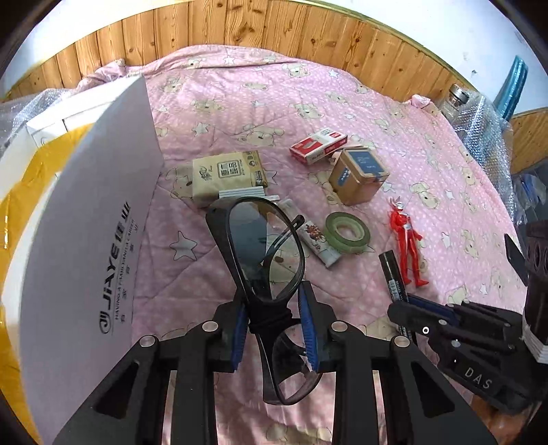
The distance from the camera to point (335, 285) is 0.185 metres.
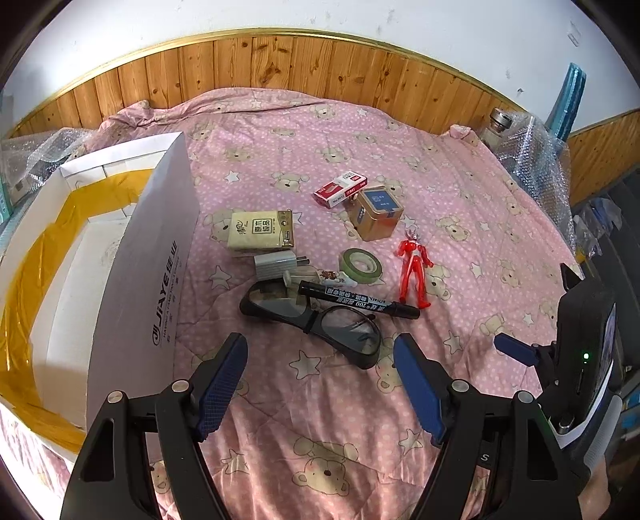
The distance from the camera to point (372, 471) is 0.165 metres.
